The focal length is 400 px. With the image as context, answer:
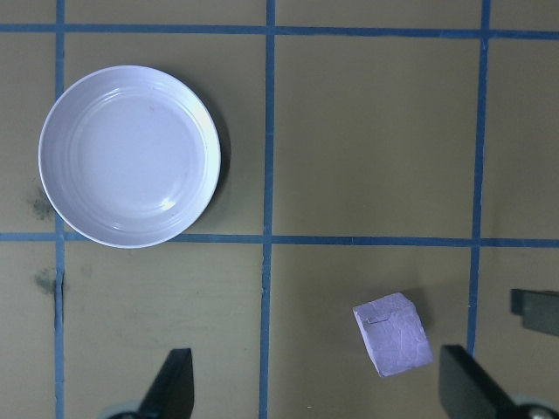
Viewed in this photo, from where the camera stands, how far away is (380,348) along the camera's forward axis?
0.408 metres

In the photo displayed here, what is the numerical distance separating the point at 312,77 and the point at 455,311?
316 millimetres

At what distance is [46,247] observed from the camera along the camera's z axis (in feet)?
1.532

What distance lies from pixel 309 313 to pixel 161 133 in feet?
0.880

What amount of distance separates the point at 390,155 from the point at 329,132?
0.075m

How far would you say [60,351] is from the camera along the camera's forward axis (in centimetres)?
47.2

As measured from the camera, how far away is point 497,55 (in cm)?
45.7

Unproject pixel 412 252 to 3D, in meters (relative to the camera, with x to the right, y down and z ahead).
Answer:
(0.148, 0.053, 0.465)

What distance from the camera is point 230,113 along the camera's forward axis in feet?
1.511

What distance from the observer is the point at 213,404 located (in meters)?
0.473

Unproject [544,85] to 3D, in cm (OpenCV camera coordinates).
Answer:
(29.6, -13.9, 45.7)

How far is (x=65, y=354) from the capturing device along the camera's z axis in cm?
47.2

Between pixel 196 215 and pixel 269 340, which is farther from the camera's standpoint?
pixel 269 340

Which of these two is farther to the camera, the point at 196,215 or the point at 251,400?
the point at 251,400

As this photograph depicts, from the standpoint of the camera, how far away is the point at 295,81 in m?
0.459

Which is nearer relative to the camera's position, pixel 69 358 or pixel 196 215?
pixel 196 215

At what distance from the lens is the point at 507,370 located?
1.542 ft

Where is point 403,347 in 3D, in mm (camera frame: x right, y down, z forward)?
(121, 143, 408)

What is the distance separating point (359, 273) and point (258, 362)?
157 mm

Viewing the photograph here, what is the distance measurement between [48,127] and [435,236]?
0.447m

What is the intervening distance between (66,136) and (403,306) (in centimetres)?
40.8
